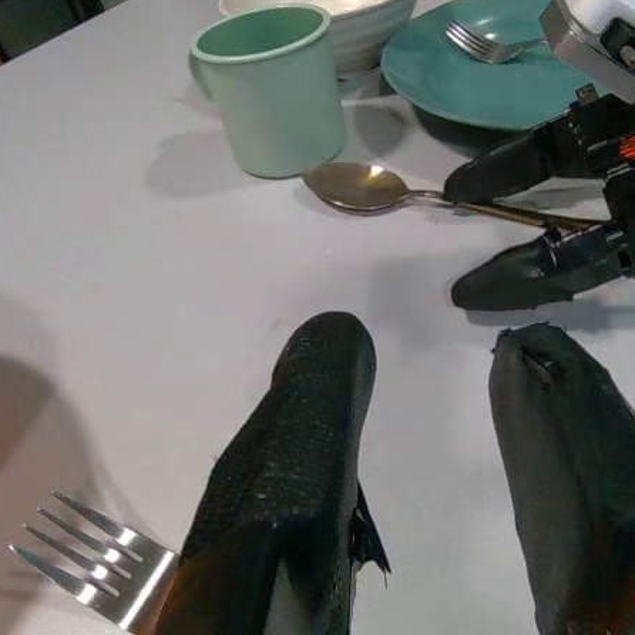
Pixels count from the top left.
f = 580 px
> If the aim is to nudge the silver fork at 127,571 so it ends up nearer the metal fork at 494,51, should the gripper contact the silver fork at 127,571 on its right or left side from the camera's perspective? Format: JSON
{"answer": "left"}
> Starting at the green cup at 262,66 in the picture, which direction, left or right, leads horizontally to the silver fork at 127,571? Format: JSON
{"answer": "left"}
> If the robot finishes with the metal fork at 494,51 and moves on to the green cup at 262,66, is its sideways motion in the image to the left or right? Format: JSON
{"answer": "left"}
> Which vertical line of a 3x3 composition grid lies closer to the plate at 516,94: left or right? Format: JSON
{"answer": "right"}
